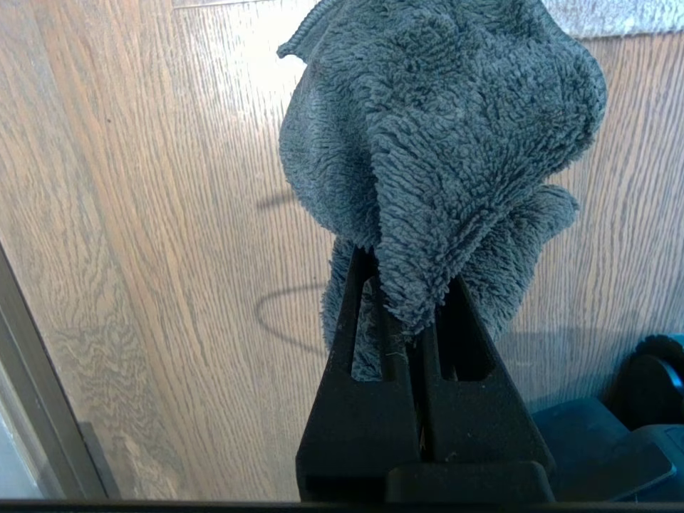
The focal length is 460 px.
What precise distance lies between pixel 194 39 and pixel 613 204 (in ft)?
1.44

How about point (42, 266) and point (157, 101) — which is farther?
point (42, 266)

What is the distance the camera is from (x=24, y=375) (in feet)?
1.79

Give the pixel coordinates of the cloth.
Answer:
(437,142)

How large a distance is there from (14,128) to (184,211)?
0.18 m

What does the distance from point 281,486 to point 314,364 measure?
0.713 feet

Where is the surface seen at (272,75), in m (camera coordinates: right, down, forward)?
(-0.065, -0.168, 0.439)

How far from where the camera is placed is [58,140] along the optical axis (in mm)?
475

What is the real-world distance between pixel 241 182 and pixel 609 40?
37.0 cm

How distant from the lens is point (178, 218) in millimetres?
502

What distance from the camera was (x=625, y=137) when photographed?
0.44m

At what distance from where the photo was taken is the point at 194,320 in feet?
1.81

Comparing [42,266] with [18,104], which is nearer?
[18,104]

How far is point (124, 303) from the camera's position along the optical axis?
1.800ft

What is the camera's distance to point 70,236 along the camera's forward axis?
0.52 m

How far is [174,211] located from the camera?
1.637 ft

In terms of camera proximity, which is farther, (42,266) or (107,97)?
(42,266)

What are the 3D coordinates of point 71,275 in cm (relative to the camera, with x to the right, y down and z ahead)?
(-30.6, 2.2, 53.7)
